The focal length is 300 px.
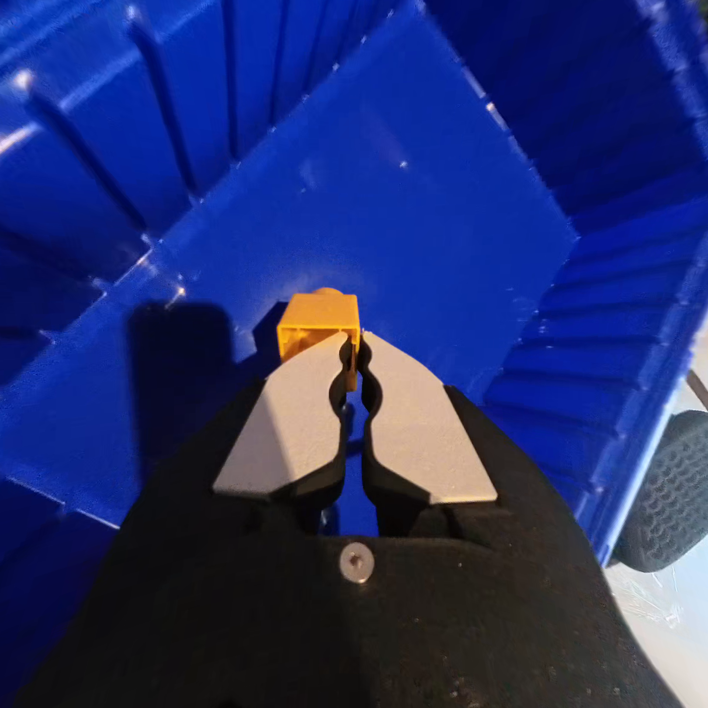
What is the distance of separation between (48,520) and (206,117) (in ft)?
0.621

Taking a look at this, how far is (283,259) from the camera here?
0.183m

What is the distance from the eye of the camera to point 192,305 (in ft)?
0.544

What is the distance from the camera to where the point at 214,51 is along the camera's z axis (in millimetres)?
100

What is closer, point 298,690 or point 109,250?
point 298,690

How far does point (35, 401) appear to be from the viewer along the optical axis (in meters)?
0.141

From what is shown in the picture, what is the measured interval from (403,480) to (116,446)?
160 millimetres

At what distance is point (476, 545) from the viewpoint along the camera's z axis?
2.10 inches

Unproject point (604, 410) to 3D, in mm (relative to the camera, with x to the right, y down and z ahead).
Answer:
(144, 32, 171)

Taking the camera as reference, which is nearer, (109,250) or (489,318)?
(109,250)

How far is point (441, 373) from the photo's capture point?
0.745ft

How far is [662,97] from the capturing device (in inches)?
7.23

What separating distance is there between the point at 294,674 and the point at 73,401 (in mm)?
170

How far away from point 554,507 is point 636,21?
0.269 m

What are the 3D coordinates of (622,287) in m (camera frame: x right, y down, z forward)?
(0.193, -0.048, 0.213)

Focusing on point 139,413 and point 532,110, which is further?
point 532,110

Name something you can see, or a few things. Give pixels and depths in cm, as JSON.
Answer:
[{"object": "blue bin", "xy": [383, 172], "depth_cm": 20.6}, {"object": "small yellow block", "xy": [322, 314], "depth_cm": 12.4}]

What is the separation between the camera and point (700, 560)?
1.174 ft
